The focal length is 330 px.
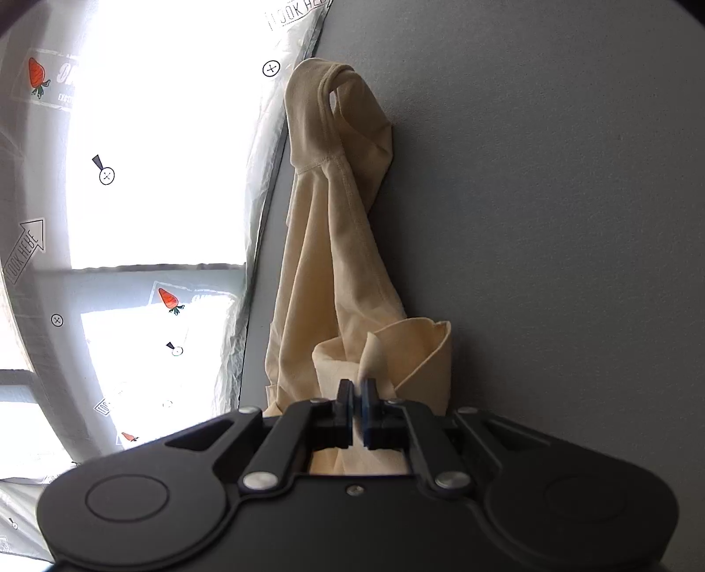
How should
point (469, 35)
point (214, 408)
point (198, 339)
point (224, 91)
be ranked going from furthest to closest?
point (214, 408) > point (198, 339) > point (224, 91) > point (469, 35)

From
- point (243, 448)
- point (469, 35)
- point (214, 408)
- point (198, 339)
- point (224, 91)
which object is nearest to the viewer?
point (243, 448)

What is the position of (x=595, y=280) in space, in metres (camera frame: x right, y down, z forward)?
(0.107, -0.011, 0.122)

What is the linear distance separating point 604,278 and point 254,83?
51.3 cm

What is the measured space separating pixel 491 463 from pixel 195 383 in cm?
78.8

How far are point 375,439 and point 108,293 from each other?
58.1 centimetres

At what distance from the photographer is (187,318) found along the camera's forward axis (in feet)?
1.939

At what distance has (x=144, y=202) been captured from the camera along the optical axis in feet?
1.354

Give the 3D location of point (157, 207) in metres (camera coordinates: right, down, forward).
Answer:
(-0.321, -0.156, 0.430)

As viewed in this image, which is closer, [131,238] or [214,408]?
[131,238]

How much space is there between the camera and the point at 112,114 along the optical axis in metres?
0.299

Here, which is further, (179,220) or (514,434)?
(179,220)

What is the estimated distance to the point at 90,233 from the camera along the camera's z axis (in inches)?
15.03

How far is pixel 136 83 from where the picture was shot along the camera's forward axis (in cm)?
29.3

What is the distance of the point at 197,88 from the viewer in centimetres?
35.3

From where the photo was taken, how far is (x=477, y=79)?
0.167m

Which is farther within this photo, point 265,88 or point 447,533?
point 265,88

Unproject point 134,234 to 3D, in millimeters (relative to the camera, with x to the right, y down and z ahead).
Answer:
(-368, -116, 432)

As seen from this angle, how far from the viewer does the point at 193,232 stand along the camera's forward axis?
1.624ft

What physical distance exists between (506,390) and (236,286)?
55.9 cm

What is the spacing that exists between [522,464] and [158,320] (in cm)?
65.3

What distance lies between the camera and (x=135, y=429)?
675mm

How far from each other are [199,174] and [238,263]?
0.627 feet
